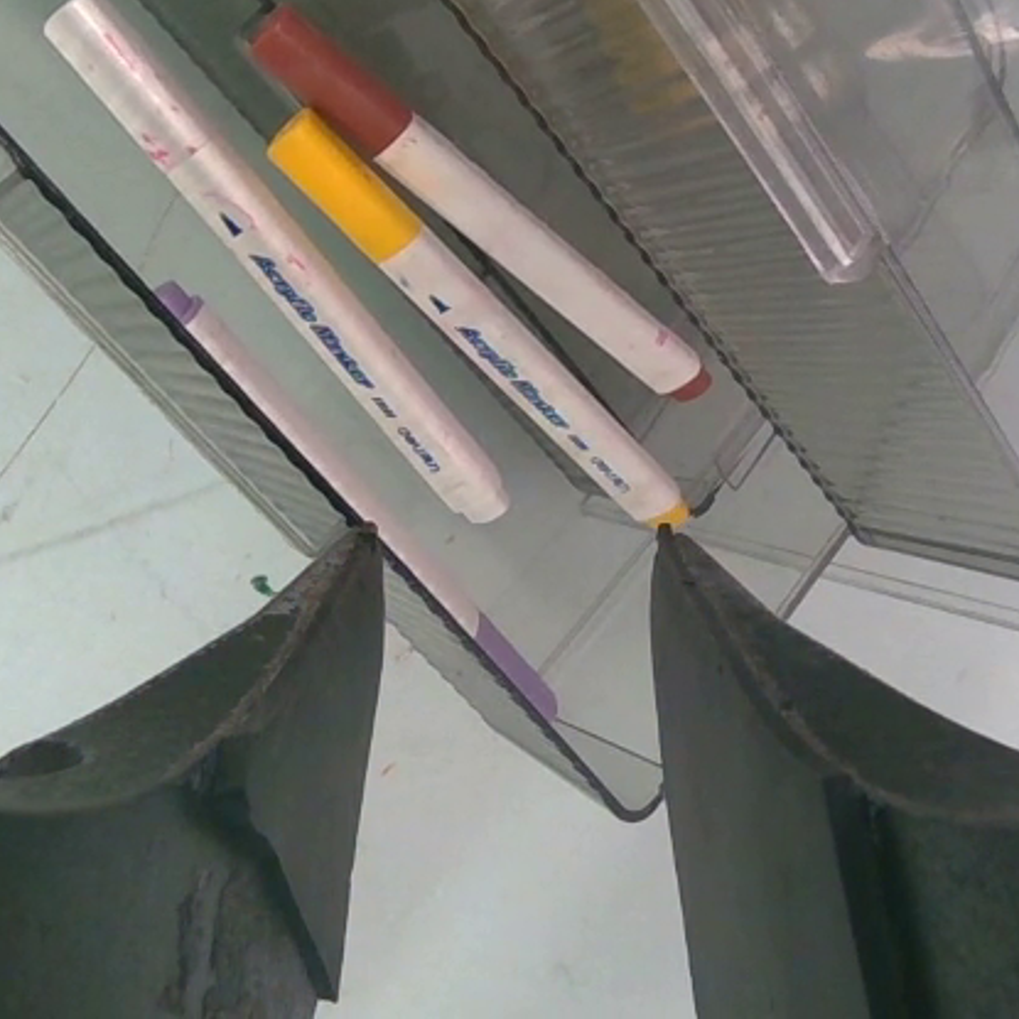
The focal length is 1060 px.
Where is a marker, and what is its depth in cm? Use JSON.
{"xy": [87, 30], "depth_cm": 17.1}
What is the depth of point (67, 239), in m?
0.140
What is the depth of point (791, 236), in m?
0.151
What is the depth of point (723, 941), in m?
0.094
